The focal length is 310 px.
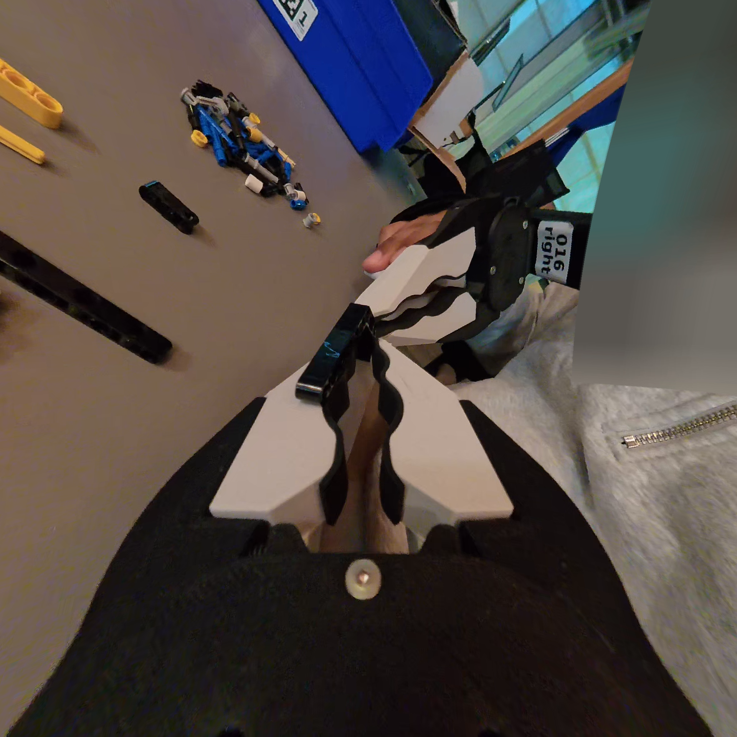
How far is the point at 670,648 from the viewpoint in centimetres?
13.6

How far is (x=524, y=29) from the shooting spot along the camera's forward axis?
465.3cm

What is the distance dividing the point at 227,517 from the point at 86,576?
56 millimetres

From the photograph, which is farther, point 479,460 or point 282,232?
point 282,232

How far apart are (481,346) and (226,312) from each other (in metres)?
0.295

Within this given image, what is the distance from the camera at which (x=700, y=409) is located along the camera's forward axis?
176mm

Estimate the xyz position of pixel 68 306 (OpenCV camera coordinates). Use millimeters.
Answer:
(-95, -20, 98)

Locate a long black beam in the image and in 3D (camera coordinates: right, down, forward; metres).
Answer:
(80, 303), at (-0.091, -0.020, 0.097)

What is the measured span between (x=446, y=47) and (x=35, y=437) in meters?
0.467

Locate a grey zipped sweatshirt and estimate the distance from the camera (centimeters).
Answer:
(638, 498), 17.2 centimeters

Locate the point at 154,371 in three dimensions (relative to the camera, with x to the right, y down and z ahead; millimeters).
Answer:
(-78, 1, 114)

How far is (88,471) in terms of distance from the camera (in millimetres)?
90

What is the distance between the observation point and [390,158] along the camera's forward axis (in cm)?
47.2

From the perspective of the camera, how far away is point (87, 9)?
0.150 meters

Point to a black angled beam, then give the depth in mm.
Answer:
(335, 355), 102 mm

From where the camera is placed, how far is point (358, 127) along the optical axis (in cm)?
35.1

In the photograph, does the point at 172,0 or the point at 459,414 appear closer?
the point at 459,414

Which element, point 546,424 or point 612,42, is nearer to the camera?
point 546,424

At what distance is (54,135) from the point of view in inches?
4.63

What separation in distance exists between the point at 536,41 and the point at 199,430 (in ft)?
23.546

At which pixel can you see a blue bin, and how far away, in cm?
(351, 68), 31.9 cm
